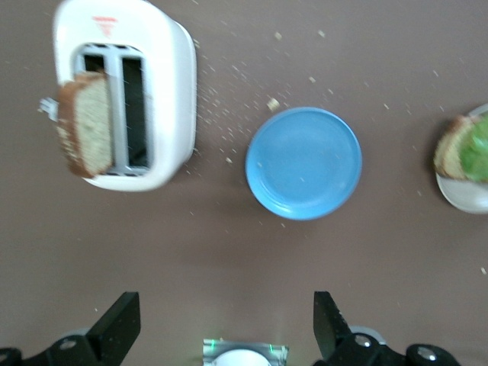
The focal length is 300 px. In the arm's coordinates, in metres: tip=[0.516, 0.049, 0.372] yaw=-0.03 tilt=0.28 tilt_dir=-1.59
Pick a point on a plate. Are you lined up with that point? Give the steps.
Plate: at (303, 159)
Where the gripper would land: (239, 144)
Offset right in the image ≈ 0.114 m
Offset up in the image ≈ -0.029 m
Image right, in the arm's axes = (cos(yaw), sin(yaw)) = (cos(-0.03), sin(-0.03)) = (1.000, -0.030)
Image up, in the arm's axes = (-sin(yaw), cos(yaw)) = (0.030, 1.000)
Move = offset right × image right + offset up × image up = 0.114 × (1.000, -0.030) + (-0.029) × (0.030, 1.000) = (0.113, -0.032) m
Goal = tip + move = (0.516, 0.049) + (0.113, -0.032) = (0.629, 0.017) m
Length of the move = √(0.113² + (-0.032)²) = 0.117 m
Lined up (within 0.02 m)? 0.117 ≥ 0.02, so no
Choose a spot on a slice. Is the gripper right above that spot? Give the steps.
Slice: at (84, 108)
Where the gripper would land: (239, 144)
Offset right in the image ≈ -0.148 m
Offset up in the image ≈ 0.087 m
Image right, in the arm's axes = (cos(yaw), sin(yaw)) = (cos(-0.03), sin(-0.03)) = (1.000, -0.030)
Image up, in the arm's axes = (-sin(yaw), cos(yaw)) = (0.030, 1.000)
Move = offset right × image right + offset up × image up = -0.148 × (1.000, -0.030) + 0.087 × (0.030, 1.000) = (-0.145, 0.091) m
Goal = tip + move = (0.516, 0.049) + (-0.145, 0.091) = (0.371, 0.140) m
Length of the move = √((-0.145)² + 0.091²) = 0.171 m
Lined up (within 0.02 m)? 0.171 ≥ 0.02, so no
